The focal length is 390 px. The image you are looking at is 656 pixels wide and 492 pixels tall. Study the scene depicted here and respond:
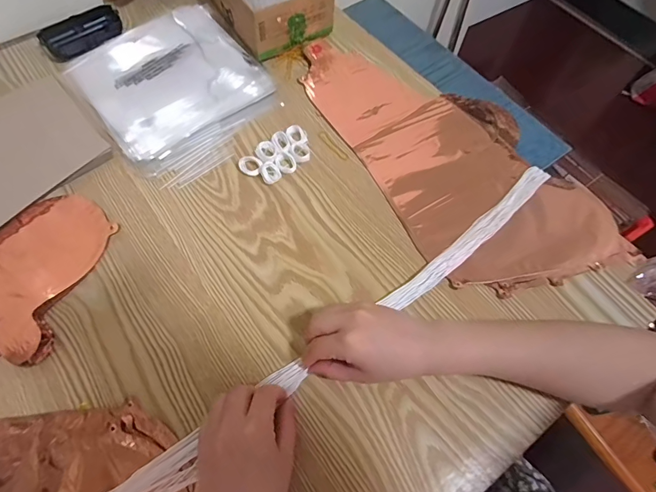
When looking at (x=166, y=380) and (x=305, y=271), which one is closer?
(x=166, y=380)

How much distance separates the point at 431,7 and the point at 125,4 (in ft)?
3.124

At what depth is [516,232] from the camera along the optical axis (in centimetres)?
44.8

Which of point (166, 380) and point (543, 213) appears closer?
point (166, 380)

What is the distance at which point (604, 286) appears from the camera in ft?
1.418

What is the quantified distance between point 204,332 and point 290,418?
0.397 feet

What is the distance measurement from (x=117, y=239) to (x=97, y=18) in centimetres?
37.0

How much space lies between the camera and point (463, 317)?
405 millimetres

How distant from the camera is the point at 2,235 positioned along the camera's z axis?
0.420 metres

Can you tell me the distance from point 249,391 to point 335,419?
0.086 metres

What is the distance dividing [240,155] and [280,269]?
16.4 cm

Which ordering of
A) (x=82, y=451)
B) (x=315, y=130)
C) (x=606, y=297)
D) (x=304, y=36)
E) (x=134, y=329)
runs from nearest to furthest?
(x=82, y=451), (x=134, y=329), (x=606, y=297), (x=315, y=130), (x=304, y=36)

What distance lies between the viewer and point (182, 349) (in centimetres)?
37.4

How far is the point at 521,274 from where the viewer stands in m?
0.429

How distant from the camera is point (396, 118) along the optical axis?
510 millimetres

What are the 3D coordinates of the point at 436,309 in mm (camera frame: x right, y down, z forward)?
(110, 66, 406)

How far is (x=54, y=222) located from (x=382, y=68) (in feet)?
1.519

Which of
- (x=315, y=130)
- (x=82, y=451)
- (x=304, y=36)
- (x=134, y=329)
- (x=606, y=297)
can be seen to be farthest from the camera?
(x=304, y=36)

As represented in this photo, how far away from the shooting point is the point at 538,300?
1.365 feet

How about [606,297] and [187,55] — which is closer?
[606,297]

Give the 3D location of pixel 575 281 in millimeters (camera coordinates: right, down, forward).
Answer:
(264, 38, 431)

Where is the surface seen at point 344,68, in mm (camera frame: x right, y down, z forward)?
(21, -249, 550)

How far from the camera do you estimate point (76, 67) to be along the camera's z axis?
521 millimetres
